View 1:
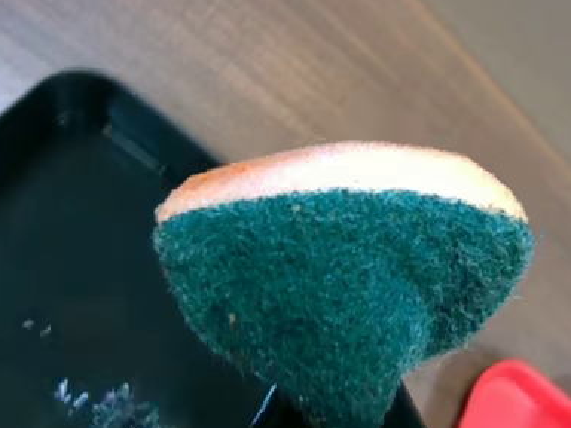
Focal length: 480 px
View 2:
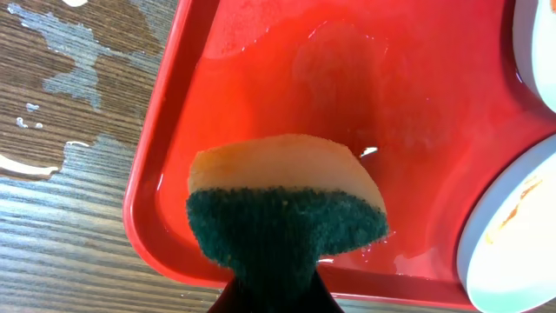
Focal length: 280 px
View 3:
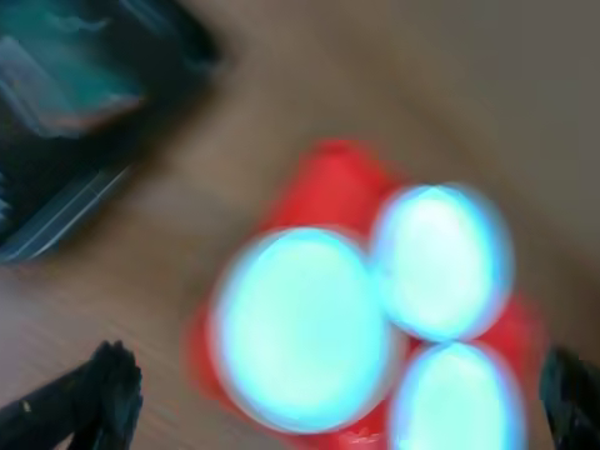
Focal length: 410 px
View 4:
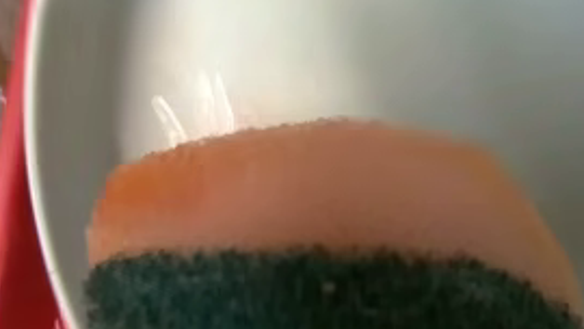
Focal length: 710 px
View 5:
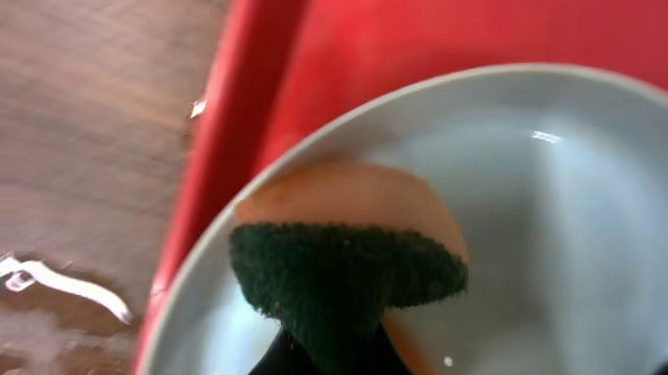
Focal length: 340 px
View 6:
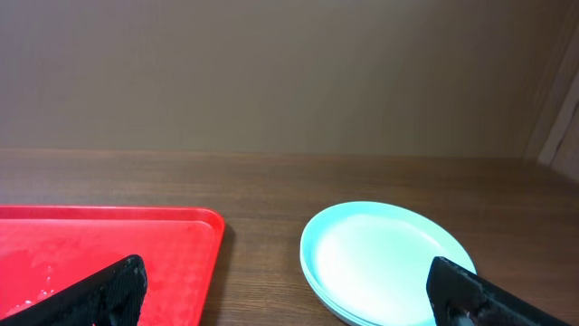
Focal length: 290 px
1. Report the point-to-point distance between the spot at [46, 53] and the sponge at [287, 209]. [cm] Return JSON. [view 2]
{"estimate_cm": 11.6}
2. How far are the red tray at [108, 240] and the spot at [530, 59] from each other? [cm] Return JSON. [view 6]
{"estimate_cm": 76.4}
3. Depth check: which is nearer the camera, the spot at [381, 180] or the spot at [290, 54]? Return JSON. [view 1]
{"estimate": "spot at [381, 180]"}
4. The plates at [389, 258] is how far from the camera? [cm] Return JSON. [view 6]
{"estimate_cm": 34.5}
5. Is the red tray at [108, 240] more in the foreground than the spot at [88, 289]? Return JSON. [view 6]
{"estimate": false}
